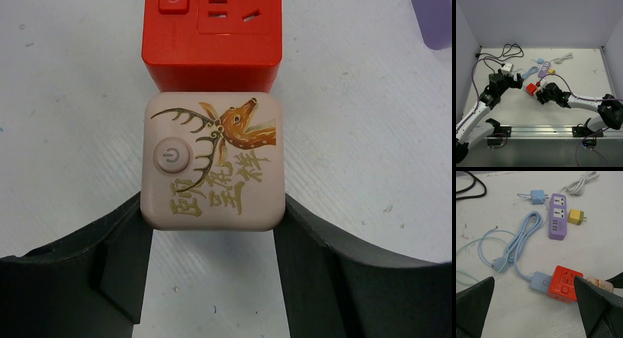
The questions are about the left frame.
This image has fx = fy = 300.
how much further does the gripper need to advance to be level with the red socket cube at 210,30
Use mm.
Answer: 38
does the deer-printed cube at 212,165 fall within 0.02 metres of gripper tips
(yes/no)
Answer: no
